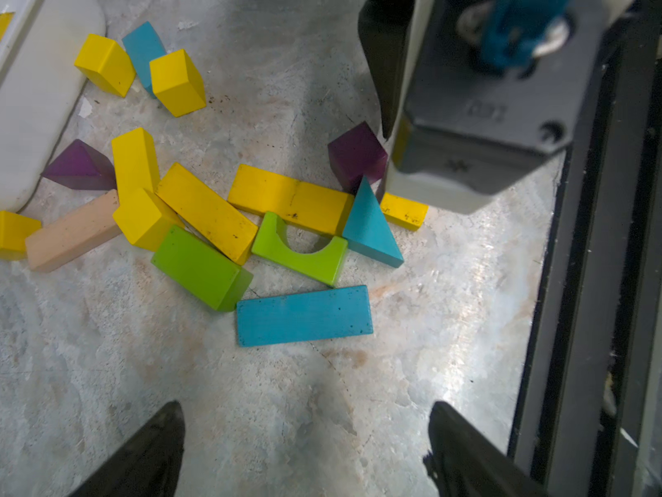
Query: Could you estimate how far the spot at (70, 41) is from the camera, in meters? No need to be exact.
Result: 0.22 meters.
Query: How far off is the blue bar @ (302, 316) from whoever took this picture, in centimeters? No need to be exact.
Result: 18 centimeters.
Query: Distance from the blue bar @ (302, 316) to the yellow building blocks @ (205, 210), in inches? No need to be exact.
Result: 4 inches.
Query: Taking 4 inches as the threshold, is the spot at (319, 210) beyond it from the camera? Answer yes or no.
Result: Yes.
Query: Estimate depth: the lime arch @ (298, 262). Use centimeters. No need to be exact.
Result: 18 centimeters.
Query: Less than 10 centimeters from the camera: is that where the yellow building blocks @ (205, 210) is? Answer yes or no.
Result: No.
